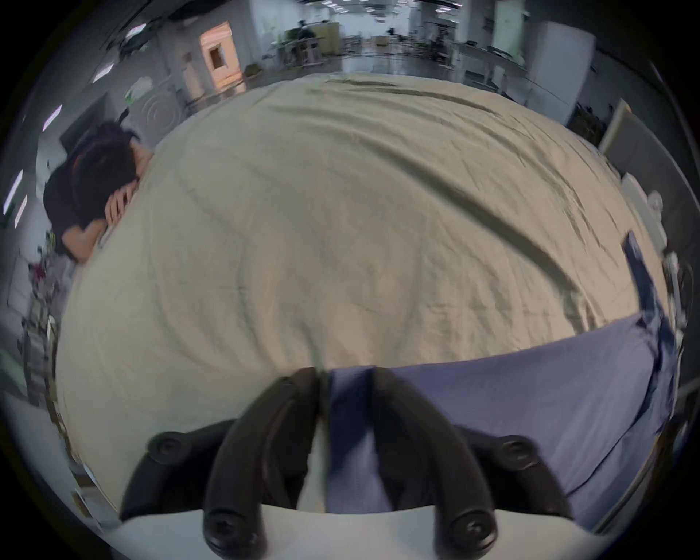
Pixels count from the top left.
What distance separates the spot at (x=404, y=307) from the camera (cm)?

around 11.8 cm

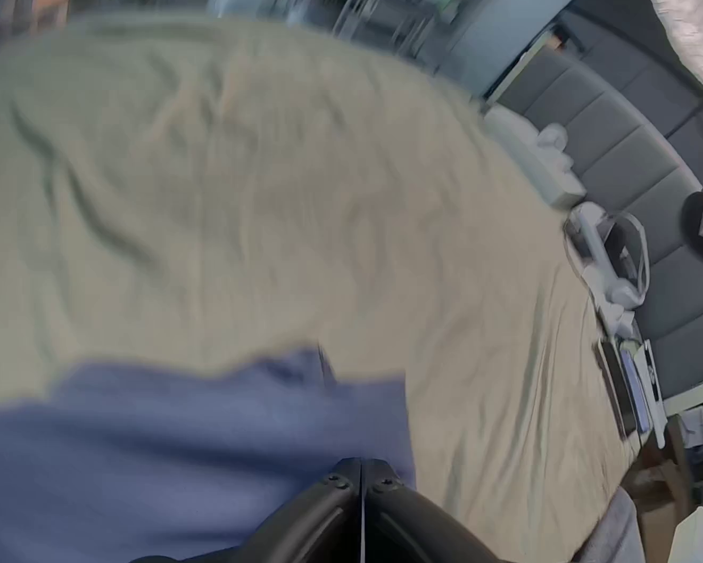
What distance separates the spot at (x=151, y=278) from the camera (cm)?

around 16.4 cm

